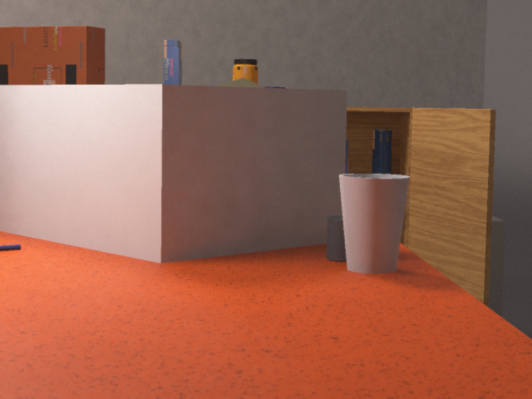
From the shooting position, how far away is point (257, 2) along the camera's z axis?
16.757 feet

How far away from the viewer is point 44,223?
112.2 centimetres

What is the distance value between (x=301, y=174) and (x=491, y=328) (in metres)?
0.42

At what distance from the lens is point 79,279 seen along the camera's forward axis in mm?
876

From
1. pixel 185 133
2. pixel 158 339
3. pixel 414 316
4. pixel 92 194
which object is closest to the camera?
pixel 158 339

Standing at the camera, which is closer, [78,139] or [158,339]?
[158,339]

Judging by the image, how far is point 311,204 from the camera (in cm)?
111.1

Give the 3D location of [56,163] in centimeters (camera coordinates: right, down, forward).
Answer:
(-22.7, -3.9, 109.8)

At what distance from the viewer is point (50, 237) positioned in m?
1.11

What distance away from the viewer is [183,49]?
15.824ft

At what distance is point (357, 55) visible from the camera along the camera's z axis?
562.1 centimetres

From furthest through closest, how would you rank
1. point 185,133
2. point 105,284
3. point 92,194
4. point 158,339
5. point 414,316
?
point 92,194 → point 185,133 → point 105,284 → point 414,316 → point 158,339

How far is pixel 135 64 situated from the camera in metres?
4.65

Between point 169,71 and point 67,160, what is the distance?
1682 millimetres

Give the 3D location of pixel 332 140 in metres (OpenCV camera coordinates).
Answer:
(0.073, -0.066, 1.126)

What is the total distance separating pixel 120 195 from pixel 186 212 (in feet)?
0.24

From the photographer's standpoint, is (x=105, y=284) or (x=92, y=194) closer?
(x=105, y=284)

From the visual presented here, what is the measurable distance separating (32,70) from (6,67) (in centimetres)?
4.9

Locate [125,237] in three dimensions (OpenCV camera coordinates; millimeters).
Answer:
(-139, 38, 1012)

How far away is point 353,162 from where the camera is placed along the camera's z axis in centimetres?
293.2

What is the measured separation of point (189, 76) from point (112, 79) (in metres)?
0.43

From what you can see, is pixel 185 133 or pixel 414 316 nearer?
pixel 414 316

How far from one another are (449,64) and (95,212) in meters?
5.34
